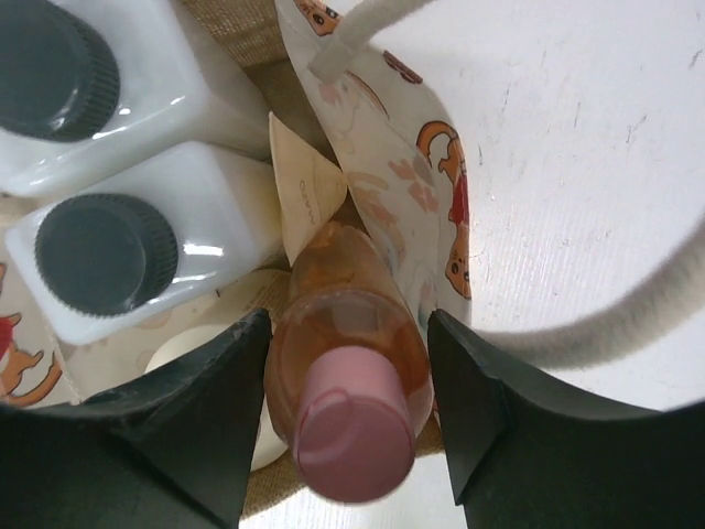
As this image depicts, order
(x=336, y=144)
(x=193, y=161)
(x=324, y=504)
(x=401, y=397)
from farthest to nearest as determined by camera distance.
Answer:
(x=324, y=504) → (x=336, y=144) → (x=193, y=161) → (x=401, y=397)

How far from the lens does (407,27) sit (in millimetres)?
272

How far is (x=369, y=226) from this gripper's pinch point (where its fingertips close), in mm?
134

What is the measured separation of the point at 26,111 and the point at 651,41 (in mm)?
341

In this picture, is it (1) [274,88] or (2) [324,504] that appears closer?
(1) [274,88]

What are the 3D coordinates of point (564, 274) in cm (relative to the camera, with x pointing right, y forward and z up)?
(14.9, 30.1, -0.5)

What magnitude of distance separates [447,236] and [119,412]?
12.8cm

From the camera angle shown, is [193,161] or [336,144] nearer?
[193,161]

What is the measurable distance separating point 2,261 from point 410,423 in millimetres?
162

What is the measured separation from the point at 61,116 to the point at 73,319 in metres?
0.063

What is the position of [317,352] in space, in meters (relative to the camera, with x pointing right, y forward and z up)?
(-0.011, 0.128, -0.025)

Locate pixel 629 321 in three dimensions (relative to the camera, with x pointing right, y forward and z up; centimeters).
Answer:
(5.2, 8.0, -1.0)

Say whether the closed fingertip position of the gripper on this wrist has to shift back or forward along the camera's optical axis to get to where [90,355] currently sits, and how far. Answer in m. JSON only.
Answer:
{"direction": "forward", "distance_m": 0.042}

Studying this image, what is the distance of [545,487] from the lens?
0.063 meters

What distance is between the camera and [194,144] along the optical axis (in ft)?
0.426

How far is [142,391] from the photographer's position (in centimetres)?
7.8

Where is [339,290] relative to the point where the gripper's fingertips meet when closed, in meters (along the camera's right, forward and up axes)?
(-0.003, -0.008, 0.010)

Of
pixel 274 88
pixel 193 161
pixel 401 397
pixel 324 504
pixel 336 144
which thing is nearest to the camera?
pixel 401 397

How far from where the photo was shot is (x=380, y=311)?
138 millimetres

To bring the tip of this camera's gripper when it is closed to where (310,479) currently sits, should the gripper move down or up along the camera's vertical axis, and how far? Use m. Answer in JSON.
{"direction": "down", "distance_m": 0.033}

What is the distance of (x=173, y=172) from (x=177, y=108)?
0.019m

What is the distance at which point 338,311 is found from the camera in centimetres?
13.6

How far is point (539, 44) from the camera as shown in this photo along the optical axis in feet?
0.901

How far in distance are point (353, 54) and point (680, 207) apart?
0.276 meters

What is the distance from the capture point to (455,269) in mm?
157

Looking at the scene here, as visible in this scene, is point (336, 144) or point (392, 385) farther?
point (336, 144)

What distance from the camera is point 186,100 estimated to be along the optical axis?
126mm
